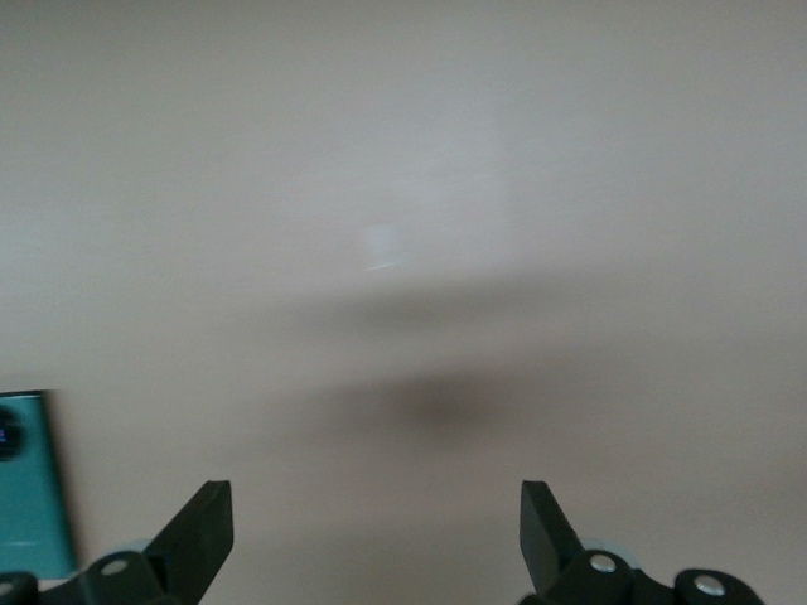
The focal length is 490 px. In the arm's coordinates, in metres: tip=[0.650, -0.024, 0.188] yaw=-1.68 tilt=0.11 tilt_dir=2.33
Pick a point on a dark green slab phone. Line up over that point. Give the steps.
Dark green slab phone: at (38, 547)
Going straight down, the gripper lands at: (412, 347)
Error right in the image ≈ -0.306 m
Error up in the image ≈ -0.164 m
Image right, in the arm's axes = (cos(yaw), sin(yaw)) = (cos(-1.68), sin(-1.68)) = (-0.109, -0.994)
Image up, in the arm's axes = (-sin(yaw), cos(yaw)) = (0.994, -0.109)
Move = error right · image right + error up · image up = -0.306 · (-0.109, -0.994) + (-0.164) · (0.994, -0.109) = (-0.130, 0.322) m
Goal = tip + move = (0.650, -0.024) + (-0.130, 0.322) = (0.520, 0.298) m
Length of the move = √((-0.130)² + 0.322²) = 0.347 m
Lined up already (within 0.02 m)? 0.347 ≥ 0.02, so no
